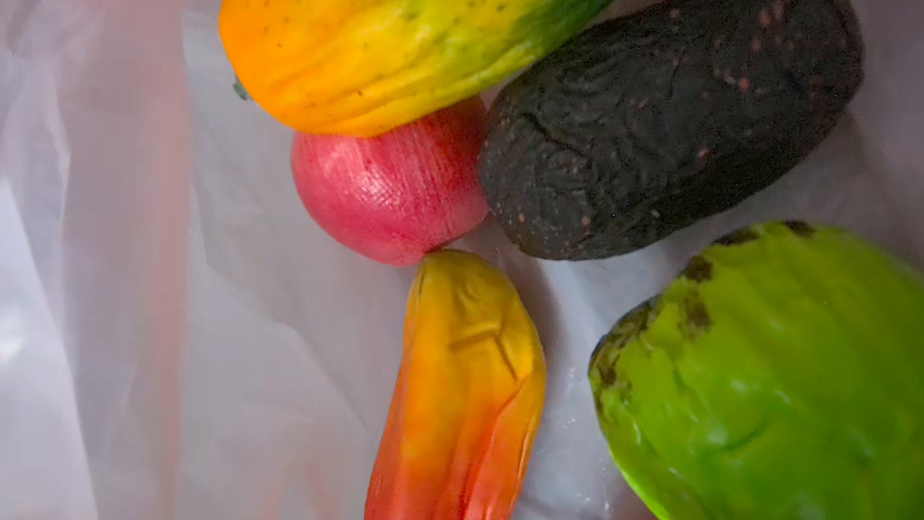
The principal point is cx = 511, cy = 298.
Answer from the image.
With axes x forward, y left, z up, give the vector in cm that goes from the camera to the avocado.
(11.2, -3.6, 3.5)
Suppose the camera sits at the origin with axes x forward, y left, z up. Where, in cm, is the apple?
(14.8, 3.0, 2.8)
